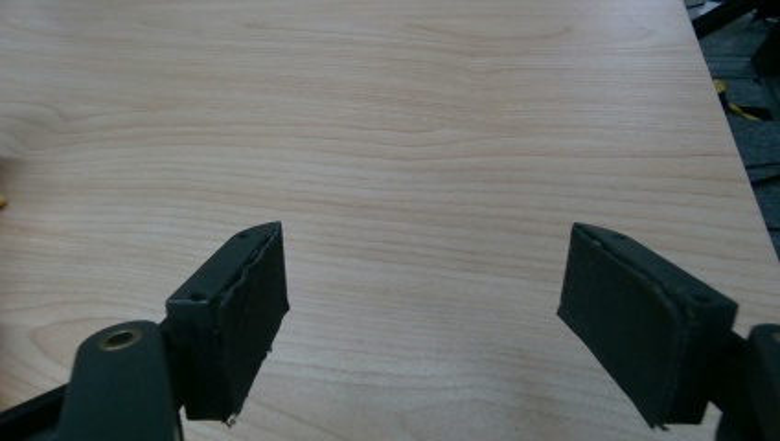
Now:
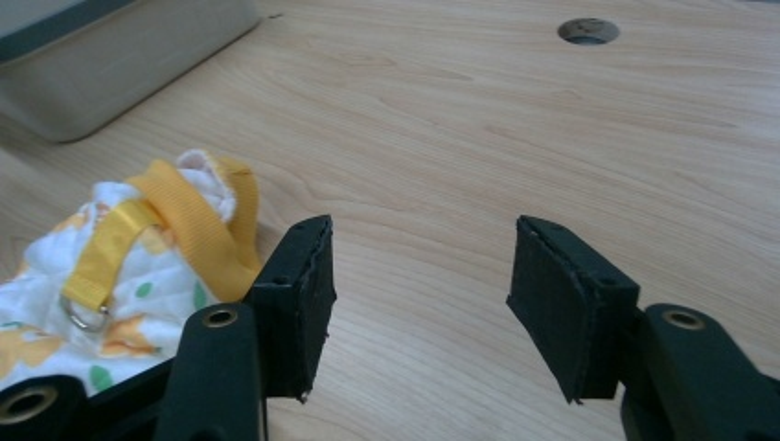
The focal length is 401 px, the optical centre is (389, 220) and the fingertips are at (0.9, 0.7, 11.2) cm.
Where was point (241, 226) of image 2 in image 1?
out of view
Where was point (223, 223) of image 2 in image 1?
out of view
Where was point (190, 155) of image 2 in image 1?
out of view
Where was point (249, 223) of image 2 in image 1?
out of view
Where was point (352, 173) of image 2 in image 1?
[108, 91]
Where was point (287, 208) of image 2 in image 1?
[34, 137]
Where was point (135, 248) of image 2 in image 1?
out of view
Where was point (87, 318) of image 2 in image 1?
out of view
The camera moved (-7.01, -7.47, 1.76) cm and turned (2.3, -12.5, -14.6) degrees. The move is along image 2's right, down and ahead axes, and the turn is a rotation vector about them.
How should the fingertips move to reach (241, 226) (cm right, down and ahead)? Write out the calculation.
Match in image 1: out of view, so can't triangulate
Depth by eye ≈ 20.8 cm
Right of the camera = (x - centre x) · depth / focal length = (241 - 389) · 20.8 / 401 = -7.7 cm
Down from the camera = (y - centre y) · depth / focal length = (226 - 220) · 20.8 / 401 = 0.3 cm
Offset = (right, down, depth) - fingertips = (-7.7, 0.3, 20.8) - (0.9, 0.7, 11.2) = (-8.6, -0.4, 9.6) cm
Would the fingertips close on that exact spot? no
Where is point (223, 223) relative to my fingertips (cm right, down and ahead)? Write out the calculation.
Match in image 1: out of view, so can't triangulate
Depth by eye ≈ 19.1 cm
Right of the camera = (x - centre x) · depth / focal length = (223 - 389) · 19.1 / 401 = -7.9 cm
Down from the camera = (y - centre y) · depth / focal length = (223 - 220) · 19.1 / 401 = 0.1 cm
Offset = (right, down, depth) - fingertips = (-7.9, 0.1, 19.1) - (0.9, 0.7, 11.2) = (-8.8, -0.6, 7.9) cm
Would the fingertips close on that exact spot? no
